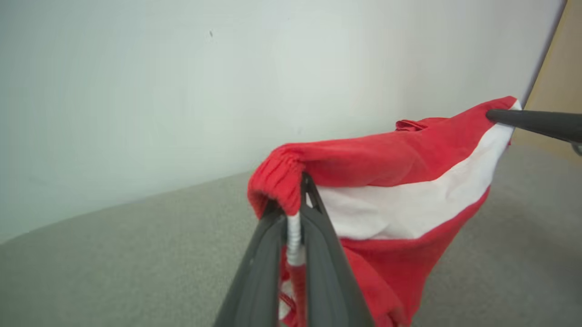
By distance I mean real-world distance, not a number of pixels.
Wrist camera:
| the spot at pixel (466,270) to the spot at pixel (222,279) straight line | 256 millimetres. |
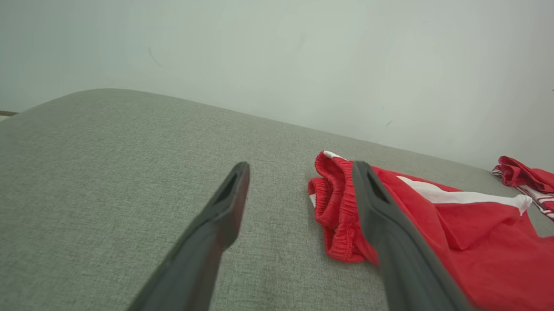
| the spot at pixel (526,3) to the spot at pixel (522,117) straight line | 272 millimetres. |
